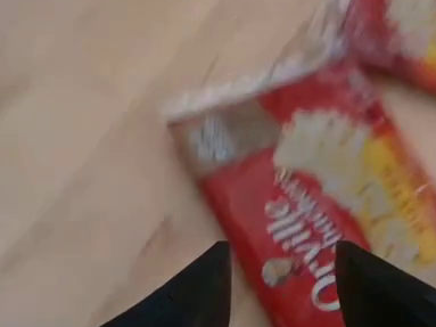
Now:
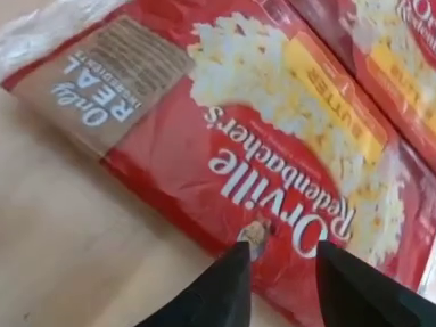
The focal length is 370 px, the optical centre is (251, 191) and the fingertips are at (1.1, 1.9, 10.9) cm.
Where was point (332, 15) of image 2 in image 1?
[380, 45]
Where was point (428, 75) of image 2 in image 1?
out of view
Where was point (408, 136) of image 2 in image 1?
out of view
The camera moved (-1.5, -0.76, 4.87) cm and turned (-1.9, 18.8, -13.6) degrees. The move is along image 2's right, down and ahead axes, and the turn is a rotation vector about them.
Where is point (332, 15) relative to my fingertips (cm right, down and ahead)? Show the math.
Same point in image 1: (380, 45)
Lens distortion: small
Without the rotation = (380, 45) rotated by (1.9, -18.8, 13.6) degrees = (285, 60)
Disparity in x = 285 - 332 = -47 px
Pixels from centre = 285 - 251 = 34 px
Depth = (focal length * move right - pixels from centre * move ahead) / disparity = (370 * (-1.5) - 34 * 4.87) / (-47) = (-555 - 165.58) / (-47) = -720.58 / (-47) = 15.3 cm
Right of the camera = (x - centre x) * depth / focal length = (332 - 251) * 15.3 / 370 = 3.3 cm
Down from the camera = (y - centre y) * depth / focal length = (15 - 191) * 15.3 / 370 = -7.3 cm
From the fingertips = (right, down, depth) - fingertips = (3.3, -7.3, 15.3) - (1.1, 1.9, 10.9) = (2.2, -9.2, 4.4) cm
Would the fingertips close on that exact spot? no
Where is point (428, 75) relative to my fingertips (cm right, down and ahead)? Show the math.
Same point in image 1: out of view, so can't triangulate
Estimated depth ~ 19.1 cm
Right of the camera = (x - centre x) * depth / focal length = (428 - 251) * 19.1 / 370 = 9.1 cm
Down from the camera = (y - centre y) * depth / focal length = (75 - 191) * 19.1 / 370 = -6.0 cm
From the fingertips = (right, down, depth) - fingertips = (9.1, -6.0, 19.1) - (1.1, 1.9, 10.9) = (8.0, -7.9, 8.2) cm
Would the fingertips close on that exact spot? no
